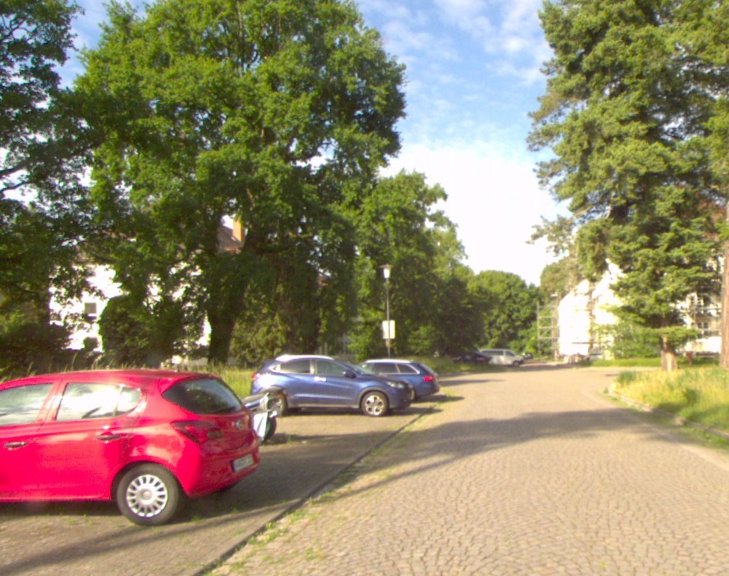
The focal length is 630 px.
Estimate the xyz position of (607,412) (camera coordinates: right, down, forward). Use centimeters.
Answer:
(648, 326, 1557)

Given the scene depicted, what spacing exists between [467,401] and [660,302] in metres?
10.0

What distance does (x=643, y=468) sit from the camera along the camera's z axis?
7984 mm

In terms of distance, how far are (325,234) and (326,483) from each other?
27.4 m

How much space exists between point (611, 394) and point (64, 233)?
22528 mm

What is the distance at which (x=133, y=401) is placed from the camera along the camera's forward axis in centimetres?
667

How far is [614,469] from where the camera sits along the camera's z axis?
312 inches

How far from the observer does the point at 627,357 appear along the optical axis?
52.4m

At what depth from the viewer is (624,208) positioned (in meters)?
27.9

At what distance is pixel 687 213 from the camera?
2940 centimetres

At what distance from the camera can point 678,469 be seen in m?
8.08

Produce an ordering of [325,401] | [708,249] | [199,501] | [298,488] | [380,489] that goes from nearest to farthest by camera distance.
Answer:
[199,501] → [380,489] → [298,488] → [325,401] → [708,249]

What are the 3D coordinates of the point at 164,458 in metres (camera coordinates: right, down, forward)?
(-1.78, 1.62, 6.34)

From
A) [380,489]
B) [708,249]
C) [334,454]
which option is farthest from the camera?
[708,249]

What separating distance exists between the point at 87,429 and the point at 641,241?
23.8 metres

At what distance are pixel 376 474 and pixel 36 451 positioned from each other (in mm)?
4317

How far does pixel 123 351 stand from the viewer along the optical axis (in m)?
55.5

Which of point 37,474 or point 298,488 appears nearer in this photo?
point 37,474

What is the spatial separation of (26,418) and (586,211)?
92.1 feet

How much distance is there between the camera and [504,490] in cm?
706

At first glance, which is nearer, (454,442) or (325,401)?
(454,442)

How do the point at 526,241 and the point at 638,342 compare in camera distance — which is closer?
the point at 526,241

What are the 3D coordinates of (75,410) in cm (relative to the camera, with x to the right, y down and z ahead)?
(-273, 126, 694)
